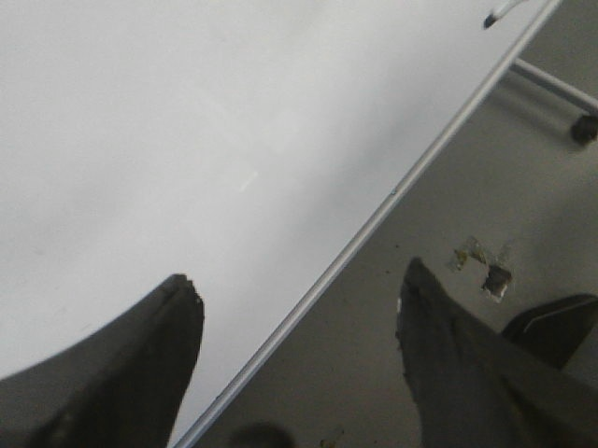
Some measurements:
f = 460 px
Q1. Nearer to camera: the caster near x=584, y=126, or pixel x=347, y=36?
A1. Pixel x=347, y=36

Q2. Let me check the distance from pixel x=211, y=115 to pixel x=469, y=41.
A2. 28.0 cm

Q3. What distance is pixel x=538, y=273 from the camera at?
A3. 105.2 cm

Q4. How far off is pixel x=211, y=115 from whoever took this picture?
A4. 33.6 cm

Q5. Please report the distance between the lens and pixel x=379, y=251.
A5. 115.3 cm

